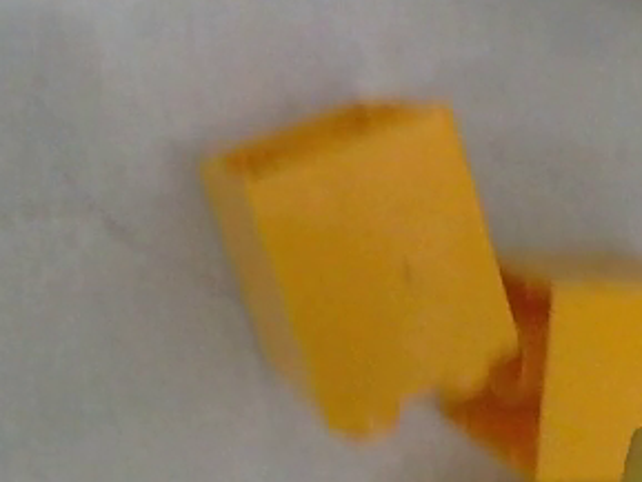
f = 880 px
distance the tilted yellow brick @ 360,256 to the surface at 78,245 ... 1.9 in
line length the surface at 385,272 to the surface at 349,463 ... 2.1 in
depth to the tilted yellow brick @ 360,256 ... 4.7 in
